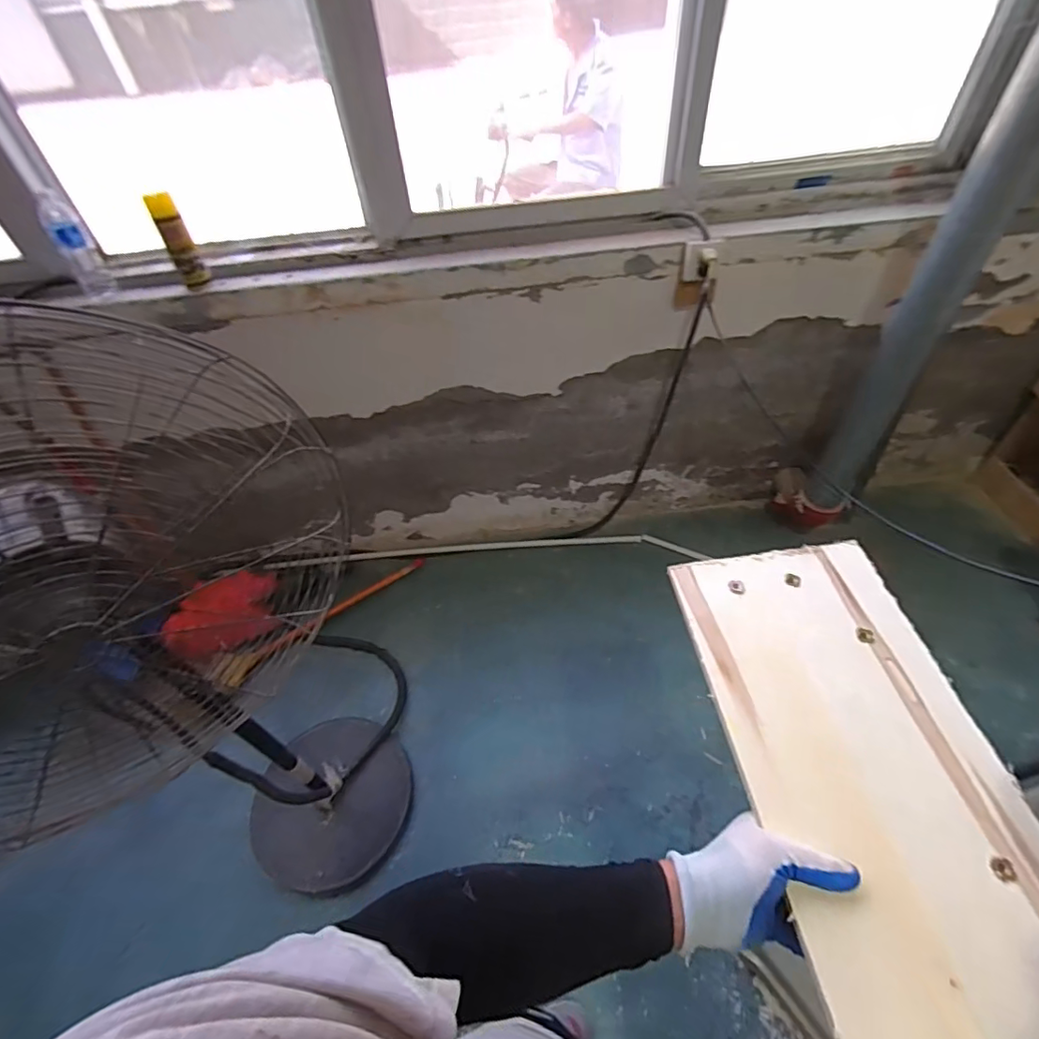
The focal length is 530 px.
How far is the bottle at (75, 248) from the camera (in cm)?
118.4
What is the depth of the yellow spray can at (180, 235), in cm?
117.3
